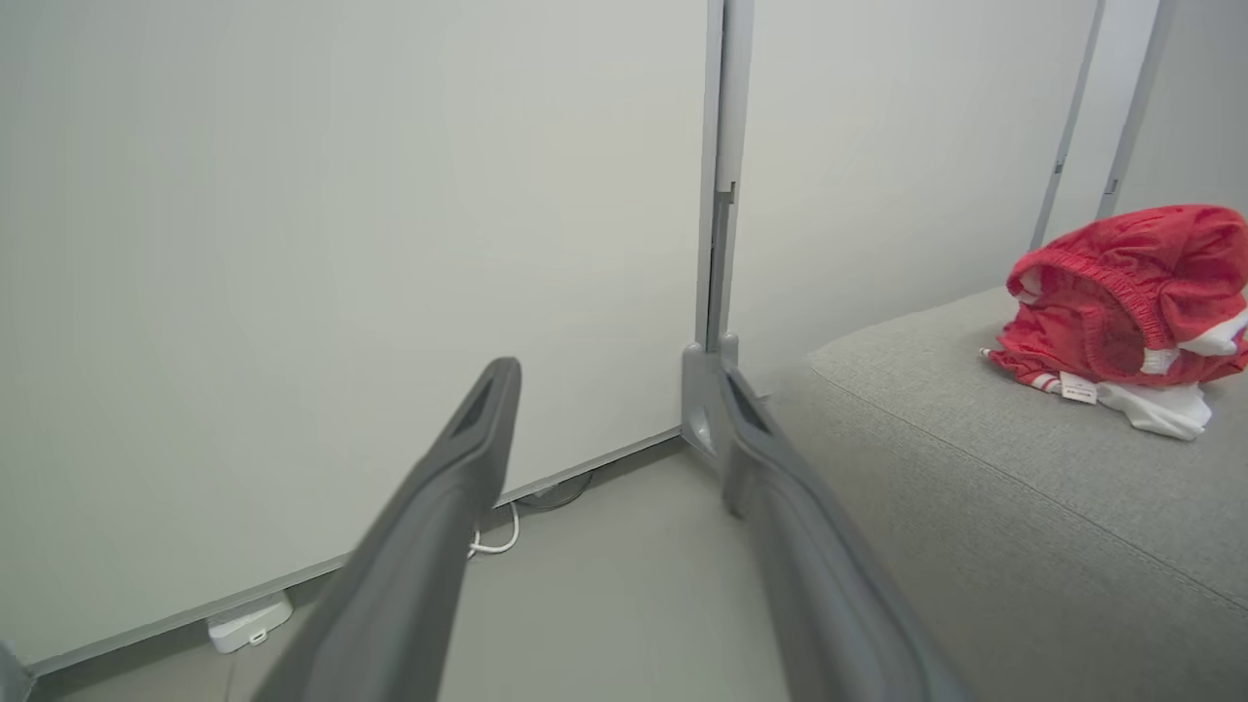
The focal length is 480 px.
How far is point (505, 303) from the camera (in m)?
0.631
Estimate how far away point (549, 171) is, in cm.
59.7
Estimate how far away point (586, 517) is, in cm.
79.7
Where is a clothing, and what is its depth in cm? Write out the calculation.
Pixel: (1121, 297)
Opposite edges: (1120, 215), (1120, 383)
Size in pixels = 383 - 215 = 168 px
True size ~ 14.2 cm
Distance = focal length * true size / size in pixels = 480 * 14.2 / 168 = 40.6 cm
